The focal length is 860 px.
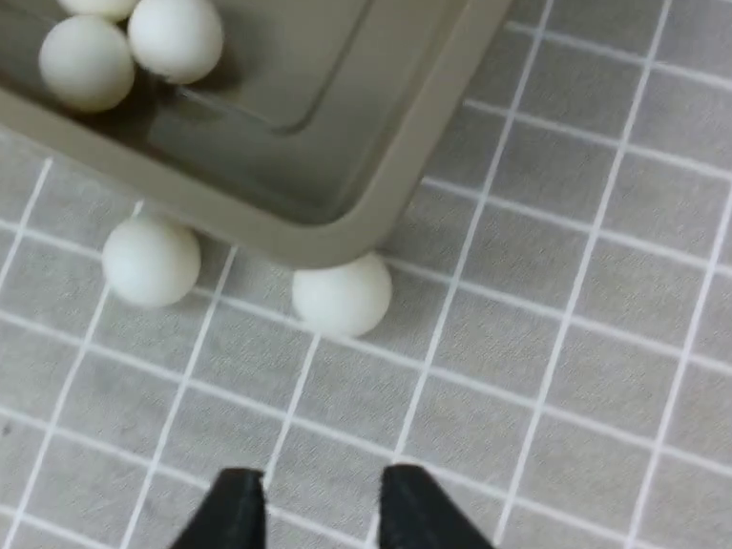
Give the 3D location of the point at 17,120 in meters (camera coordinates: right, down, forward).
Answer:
(-0.127, -0.056, 0.310)

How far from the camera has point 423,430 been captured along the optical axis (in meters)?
0.365

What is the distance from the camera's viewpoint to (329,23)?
401 mm

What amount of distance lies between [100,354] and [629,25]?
0.901ft

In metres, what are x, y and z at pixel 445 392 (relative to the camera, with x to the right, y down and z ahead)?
(0.033, 0.050, 0.368)

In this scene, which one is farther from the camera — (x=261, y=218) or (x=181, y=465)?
(x=181, y=465)

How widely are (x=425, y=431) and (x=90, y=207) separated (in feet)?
0.593

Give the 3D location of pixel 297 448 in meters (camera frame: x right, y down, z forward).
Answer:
(-0.029, 0.074, 0.365)

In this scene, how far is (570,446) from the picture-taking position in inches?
14.28

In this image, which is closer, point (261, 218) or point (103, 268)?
point (261, 218)

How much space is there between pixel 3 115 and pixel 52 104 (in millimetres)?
85

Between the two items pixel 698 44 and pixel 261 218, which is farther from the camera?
pixel 698 44

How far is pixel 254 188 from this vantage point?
1.267 ft

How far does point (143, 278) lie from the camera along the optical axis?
1.138ft

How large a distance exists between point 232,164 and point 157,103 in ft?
0.150

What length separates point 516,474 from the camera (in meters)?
0.361

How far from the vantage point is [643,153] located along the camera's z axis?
386mm

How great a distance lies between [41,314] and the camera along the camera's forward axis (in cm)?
38.1

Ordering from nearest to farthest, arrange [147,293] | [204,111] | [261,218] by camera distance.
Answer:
1. [261,218]
2. [147,293]
3. [204,111]

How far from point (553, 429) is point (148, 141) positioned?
21.7 centimetres

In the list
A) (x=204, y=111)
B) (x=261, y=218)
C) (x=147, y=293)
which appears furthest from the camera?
(x=204, y=111)

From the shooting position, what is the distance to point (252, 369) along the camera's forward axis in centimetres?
37.3

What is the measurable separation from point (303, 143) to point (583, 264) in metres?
0.132
